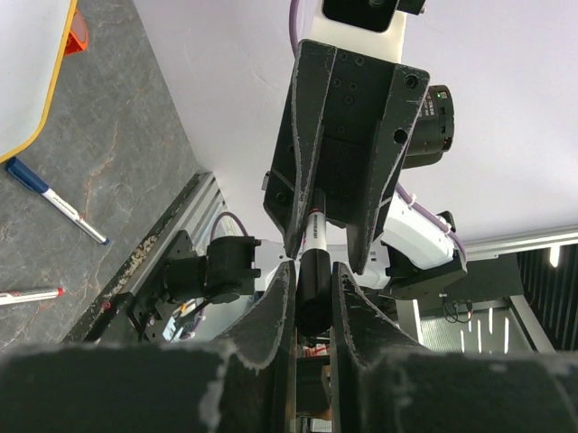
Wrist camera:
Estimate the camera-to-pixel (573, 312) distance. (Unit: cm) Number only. 342.0
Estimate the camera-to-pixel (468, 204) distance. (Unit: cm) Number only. 81.3
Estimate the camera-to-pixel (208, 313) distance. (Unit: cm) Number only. 70.7
